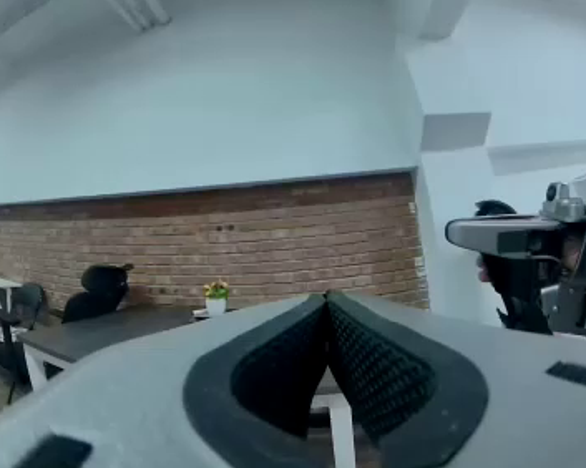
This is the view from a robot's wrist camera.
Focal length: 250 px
the spot at pixel (193, 120) distance from lens:
4 ft
nearest to cam (the spot at pixel (181, 196)|the spot at pixel (376, 153)):
the spot at pixel (376, 153)
sensor-to-spot at pixel (238, 123) distance:
4 ft
3D distance between the spot at pixel (238, 123) and the spot at pixel (477, 12):
6 ft
camera-to-spot at pixel (477, 12) distance:
4 ft
line length the spot at pixel (249, 5) to the spot at pixel (198, 103):
3 ft
the spot at pixel (249, 5) distance from viewpoint:
4 ft
distance from camera to the spot at pixel (198, 103):
4 ft
